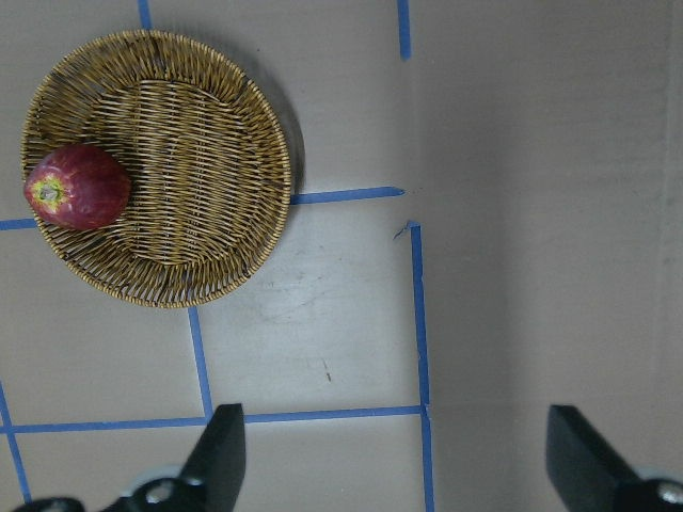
Input: Which of point column 303, row 29 and point column 236, row 401 is the camera farther from?
Output: point column 236, row 401
Input: Give me the depth of point column 153, row 242. Give it in centimetres. A rough figure will do.
Output: about 50 centimetres
Input: distance from camera to point column 78, row 420? Give it in centimetres. A rough figure will do.
Output: about 56 centimetres
Input: What's the camera's distance to point column 477, row 80? Give it in centimetres. A rough figure will do.
Output: about 46 centimetres
Input: For the log: distance between point column 218, row 253 and point column 303, row 29? Give it in centimetres. A rough figure will do.
Output: about 23 centimetres
Input: distance from camera to point column 218, row 253? Give it in centimetres. A rough figure will do.
Output: about 50 centimetres
Input: Looking at this photo, what's the depth of point column 202, row 301? Give it in centimetres. A rough figure will do.
Output: about 48 centimetres
